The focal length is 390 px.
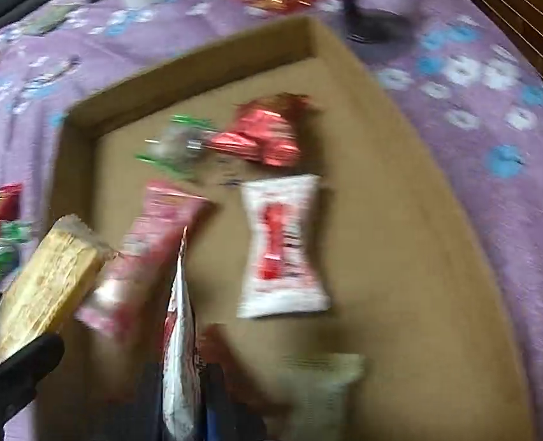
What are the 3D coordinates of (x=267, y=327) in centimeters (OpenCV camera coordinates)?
(-0.1, 5.1, 18.3)

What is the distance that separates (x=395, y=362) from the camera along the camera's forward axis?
0.16m

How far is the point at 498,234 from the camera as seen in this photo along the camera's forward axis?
0.598ft

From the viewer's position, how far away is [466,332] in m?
0.16

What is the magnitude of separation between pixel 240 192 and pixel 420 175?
10.3 cm

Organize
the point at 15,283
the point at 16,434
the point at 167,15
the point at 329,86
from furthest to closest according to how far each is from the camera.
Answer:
the point at 167,15 → the point at 329,86 → the point at 16,434 → the point at 15,283

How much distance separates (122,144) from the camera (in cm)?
28.3

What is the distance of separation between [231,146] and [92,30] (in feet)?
1.18

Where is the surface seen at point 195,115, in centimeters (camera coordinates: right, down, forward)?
(-5.3, -7.9, 27.9)

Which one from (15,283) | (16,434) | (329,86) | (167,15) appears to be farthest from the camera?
(167,15)

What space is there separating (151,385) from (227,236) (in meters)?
0.12

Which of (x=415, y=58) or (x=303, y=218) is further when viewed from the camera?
(x=415, y=58)

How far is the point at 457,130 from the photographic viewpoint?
0.23 meters

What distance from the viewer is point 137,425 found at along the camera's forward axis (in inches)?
3.12

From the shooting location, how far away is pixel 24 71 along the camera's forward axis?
1.436ft

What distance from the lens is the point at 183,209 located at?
21.2 centimetres

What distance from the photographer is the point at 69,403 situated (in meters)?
0.17

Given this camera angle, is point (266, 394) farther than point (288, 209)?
No

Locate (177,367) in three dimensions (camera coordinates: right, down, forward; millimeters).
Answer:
(-25, 40, 98)

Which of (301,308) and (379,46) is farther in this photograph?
(379,46)

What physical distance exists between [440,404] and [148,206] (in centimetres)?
18.5

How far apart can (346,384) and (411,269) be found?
64mm

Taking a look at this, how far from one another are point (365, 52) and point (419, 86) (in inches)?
2.20
